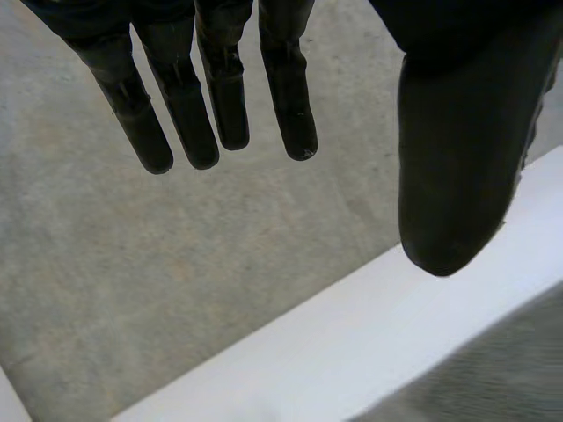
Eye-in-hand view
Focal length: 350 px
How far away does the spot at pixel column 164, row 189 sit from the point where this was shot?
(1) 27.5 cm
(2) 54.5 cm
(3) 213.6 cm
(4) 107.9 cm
(2)
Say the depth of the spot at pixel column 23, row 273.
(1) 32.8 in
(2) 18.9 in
(2)
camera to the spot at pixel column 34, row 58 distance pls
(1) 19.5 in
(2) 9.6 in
(1)
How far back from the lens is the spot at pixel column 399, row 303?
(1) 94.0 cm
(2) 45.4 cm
(2)
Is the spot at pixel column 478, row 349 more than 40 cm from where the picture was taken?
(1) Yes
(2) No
(2)
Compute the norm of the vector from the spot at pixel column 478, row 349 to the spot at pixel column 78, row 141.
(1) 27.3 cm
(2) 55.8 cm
(2)
